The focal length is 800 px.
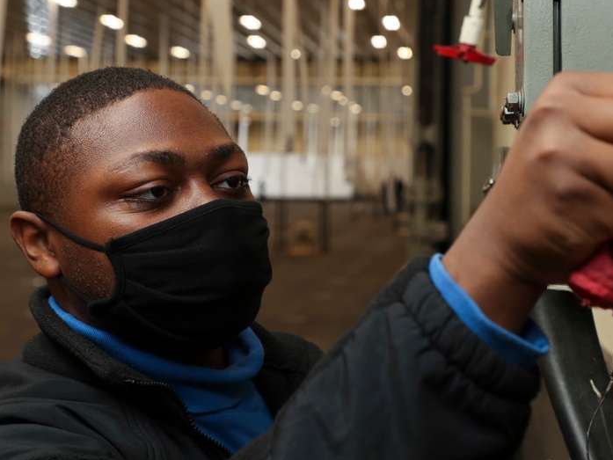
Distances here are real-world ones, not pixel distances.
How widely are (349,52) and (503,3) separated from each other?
5.39 m

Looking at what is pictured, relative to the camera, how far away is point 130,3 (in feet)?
49.4

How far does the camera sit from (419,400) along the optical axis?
0.57 meters

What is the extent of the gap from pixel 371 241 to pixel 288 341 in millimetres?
13477

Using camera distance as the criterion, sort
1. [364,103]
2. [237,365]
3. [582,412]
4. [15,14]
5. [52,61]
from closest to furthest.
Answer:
[237,365]
[582,412]
[52,61]
[15,14]
[364,103]

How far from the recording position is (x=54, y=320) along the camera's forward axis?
45.0 inches

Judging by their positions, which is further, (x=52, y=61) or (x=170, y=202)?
(x=52, y=61)

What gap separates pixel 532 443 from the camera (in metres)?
3.58

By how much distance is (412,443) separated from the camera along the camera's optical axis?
567 mm

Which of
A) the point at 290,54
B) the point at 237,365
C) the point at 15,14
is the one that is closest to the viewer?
the point at 237,365

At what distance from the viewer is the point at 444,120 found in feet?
21.9

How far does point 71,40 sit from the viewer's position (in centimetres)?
1859

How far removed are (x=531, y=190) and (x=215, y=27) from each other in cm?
296

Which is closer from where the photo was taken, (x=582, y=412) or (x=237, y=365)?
(x=237, y=365)

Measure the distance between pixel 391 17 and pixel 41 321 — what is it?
916cm

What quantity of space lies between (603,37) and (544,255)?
1.97 feet

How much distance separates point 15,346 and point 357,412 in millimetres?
5895

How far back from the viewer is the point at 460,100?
6.63 metres

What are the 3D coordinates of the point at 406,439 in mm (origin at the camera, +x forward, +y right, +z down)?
(567, 71, 148)

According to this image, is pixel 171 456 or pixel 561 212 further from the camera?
pixel 171 456

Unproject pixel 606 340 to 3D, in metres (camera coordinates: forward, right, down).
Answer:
(2.85, 1.07, 0.40)

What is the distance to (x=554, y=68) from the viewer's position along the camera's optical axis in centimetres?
106

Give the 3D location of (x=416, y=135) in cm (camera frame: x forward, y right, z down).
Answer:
(677, 93, -80)
